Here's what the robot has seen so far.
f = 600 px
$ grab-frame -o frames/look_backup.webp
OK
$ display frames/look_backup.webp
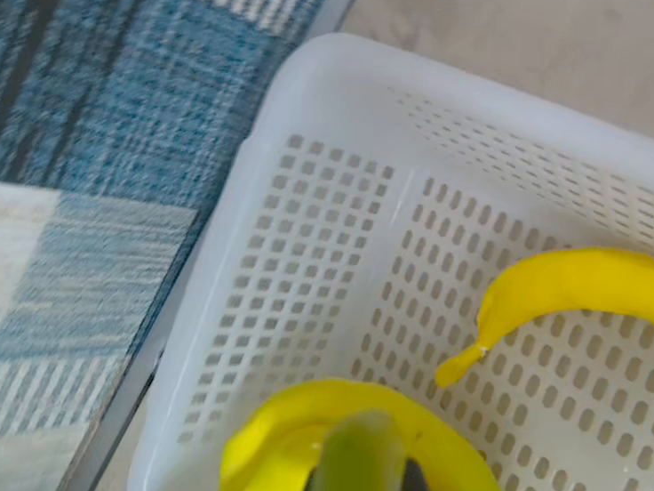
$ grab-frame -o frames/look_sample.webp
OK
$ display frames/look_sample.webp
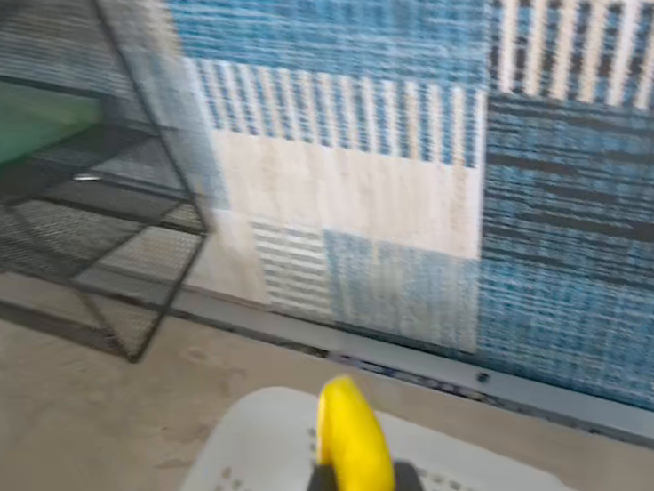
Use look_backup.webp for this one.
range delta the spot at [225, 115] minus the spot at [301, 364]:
7.3 cm
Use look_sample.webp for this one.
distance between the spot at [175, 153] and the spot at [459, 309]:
26.8 cm
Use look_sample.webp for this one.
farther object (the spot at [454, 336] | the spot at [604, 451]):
The spot at [454, 336]
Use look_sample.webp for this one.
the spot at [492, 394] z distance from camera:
51.9 cm
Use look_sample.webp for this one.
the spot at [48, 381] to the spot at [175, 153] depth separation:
8.0 cm
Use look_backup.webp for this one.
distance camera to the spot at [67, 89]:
35.5 cm
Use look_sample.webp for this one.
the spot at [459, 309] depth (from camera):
50.7 cm
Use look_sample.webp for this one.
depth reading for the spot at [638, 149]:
34.5 cm
